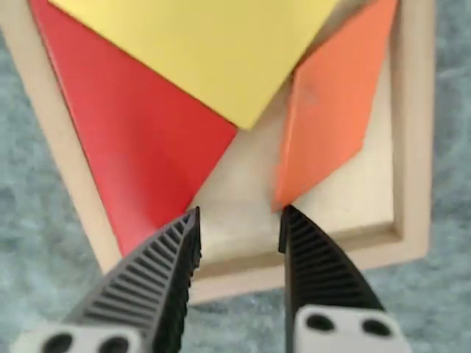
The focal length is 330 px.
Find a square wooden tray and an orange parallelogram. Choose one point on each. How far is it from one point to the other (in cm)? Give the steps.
Square wooden tray: at (412, 147), depth ≈ 10.9 cm
Orange parallelogram: at (331, 110), depth ≈ 10.4 cm
Offset across the image ≈ 3.0 cm
Depth offset = 10.9 - 10.4 = 0.5 cm
Total distance = sqrt(offset across the image^2 + depth offset^2) = sqrt(3.0^2 + 0.5^2) = 3.0 cm
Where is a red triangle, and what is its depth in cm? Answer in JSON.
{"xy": [133, 140], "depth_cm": 10.2}
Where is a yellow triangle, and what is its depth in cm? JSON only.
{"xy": [207, 51], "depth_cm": 9.2}
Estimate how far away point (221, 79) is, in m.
0.095
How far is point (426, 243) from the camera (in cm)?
12.1
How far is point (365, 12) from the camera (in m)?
0.092
